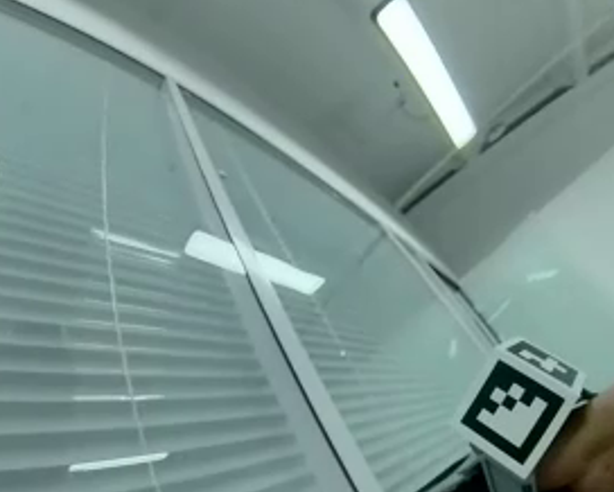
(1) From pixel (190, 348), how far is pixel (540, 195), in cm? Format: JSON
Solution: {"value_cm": 305.4}
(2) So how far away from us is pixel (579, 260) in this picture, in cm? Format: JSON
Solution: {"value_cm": 206.4}
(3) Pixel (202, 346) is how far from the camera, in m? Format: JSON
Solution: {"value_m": 0.362}
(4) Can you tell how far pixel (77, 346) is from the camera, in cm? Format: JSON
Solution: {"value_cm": 26.7}
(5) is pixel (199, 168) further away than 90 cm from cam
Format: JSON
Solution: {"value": false}
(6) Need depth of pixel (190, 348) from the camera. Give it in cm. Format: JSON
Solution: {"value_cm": 34.9}
